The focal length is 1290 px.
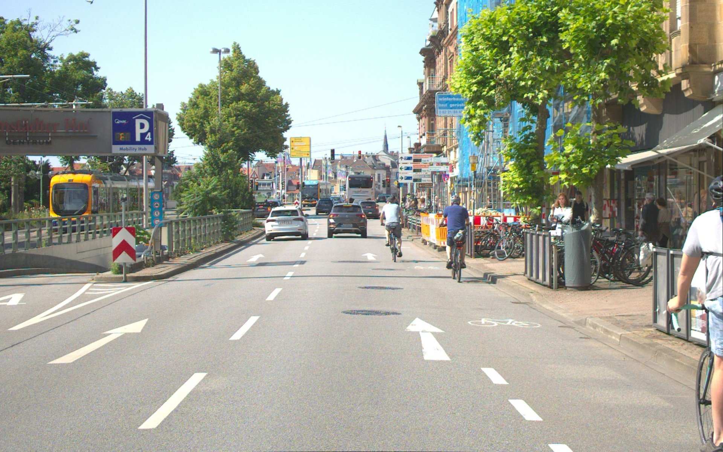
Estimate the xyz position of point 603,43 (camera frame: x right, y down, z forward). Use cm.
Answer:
(463, -335, 2443)

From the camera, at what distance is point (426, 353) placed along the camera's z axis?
44.4ft

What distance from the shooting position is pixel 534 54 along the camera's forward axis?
25291mm

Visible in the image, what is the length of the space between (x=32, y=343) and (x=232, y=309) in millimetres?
4504

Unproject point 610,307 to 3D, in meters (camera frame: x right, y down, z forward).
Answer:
(3.79, 1.29, 19.43)

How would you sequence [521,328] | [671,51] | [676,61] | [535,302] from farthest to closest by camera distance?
[676,61] → [671,51] → [535,302] → [521,328]

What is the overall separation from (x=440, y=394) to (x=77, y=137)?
940 inches

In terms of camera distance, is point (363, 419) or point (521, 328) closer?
point (363, 419)

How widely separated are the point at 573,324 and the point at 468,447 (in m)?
9.31

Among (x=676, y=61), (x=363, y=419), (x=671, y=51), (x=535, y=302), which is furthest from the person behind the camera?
(x=676, y=61)

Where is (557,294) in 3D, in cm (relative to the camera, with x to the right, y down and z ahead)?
(328, 120, 2139)

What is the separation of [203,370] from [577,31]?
14.6 metres

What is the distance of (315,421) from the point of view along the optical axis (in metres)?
9.21

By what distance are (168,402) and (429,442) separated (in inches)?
102

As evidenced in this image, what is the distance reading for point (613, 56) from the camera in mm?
24532

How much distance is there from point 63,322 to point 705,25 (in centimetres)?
1623

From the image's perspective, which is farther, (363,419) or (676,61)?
(676,61)

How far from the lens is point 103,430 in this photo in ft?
29.4

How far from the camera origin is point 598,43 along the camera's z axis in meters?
24.2

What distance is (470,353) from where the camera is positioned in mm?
13558

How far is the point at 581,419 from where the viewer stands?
9.59 metres

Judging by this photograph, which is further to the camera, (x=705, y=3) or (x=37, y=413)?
(x=705, y=3)

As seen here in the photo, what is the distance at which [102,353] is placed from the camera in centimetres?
1393
